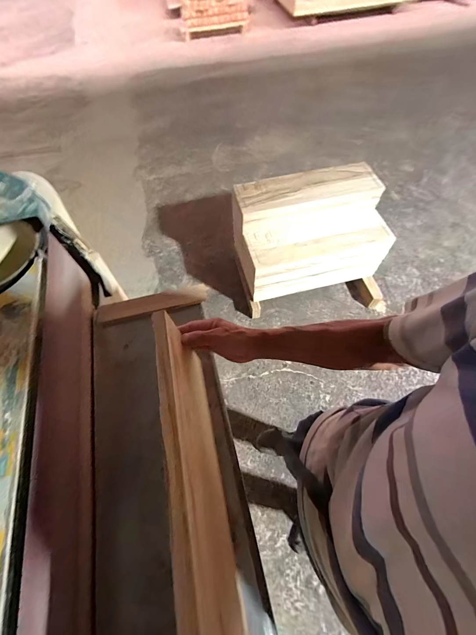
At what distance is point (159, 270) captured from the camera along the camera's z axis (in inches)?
64.23

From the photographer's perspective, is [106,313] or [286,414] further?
[286,414]

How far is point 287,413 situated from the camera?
49.91 inches

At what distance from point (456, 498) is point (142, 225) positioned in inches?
79.00

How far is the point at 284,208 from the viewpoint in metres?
1.211

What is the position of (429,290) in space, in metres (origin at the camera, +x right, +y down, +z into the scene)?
(1.047, -0.150, 1.492)

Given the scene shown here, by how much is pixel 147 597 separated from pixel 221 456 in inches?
8.69

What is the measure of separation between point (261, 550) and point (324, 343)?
3.484 feet

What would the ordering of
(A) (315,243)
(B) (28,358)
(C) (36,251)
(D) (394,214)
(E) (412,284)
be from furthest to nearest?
(D) (394,214) > (E) (412,284) > (A) (315,243) > (C) (36,251) > (B) (28,358)

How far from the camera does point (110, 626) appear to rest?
1.257 ft

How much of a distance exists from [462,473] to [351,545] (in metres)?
0.148

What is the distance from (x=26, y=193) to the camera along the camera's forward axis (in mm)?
499

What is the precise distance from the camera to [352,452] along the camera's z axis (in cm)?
34.0

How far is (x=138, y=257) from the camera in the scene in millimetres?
1611

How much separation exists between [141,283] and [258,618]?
1477 mm

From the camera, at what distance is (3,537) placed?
0.298m

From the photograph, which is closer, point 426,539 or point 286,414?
point 426,539

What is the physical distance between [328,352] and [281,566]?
1086 mm

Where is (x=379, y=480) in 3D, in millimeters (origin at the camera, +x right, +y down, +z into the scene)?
(139, 160, 269)

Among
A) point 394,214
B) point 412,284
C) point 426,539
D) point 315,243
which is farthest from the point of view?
point 394,214

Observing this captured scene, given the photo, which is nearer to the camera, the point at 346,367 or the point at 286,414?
the point at 346,367

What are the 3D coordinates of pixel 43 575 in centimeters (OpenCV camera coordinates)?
(-23.3, 30.9, 32.7)

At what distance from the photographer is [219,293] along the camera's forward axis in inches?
61.47
